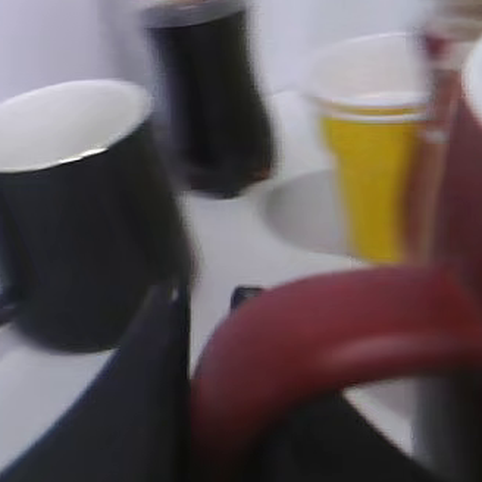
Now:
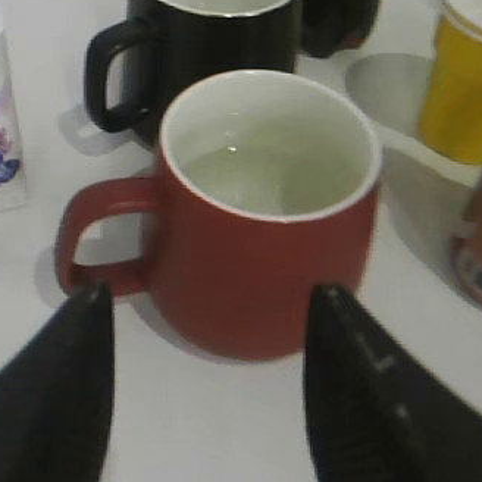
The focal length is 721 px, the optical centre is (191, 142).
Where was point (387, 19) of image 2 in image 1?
[296, 140]
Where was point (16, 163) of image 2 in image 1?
out of view
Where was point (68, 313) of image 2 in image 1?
on the gripper
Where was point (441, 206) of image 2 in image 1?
hidden
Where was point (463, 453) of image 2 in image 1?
on the gripper
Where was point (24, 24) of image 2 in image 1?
out of view
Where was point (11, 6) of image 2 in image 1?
out of view
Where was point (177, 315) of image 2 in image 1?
out of view
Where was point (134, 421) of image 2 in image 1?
out of view
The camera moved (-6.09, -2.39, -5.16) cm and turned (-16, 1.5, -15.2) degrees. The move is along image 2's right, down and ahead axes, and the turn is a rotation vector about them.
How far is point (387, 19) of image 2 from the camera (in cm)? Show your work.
In image 1: (296, 140)
Lens distortion: small
Without the rotation = (296, 140) rotated by (16, -1.5, 15.2) degrees = (304, -37)
Parallax in x = 304 − 387 = -83 px
Pixels from centre = 304 − 191 = 113 px
Depth = (focal length × move right − pixels from centre × move ahead) / parallax = (721 × (-6.09) − 113 × (-5.16)) / (-83) = (-4390.89 − (-583.08)) / (-83) = -3807.81 / (-83) = 45.9 cm
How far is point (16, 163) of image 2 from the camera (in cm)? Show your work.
In image 1: out of view, so can't triangulate
Depth by eye ≈ 31.1 cm
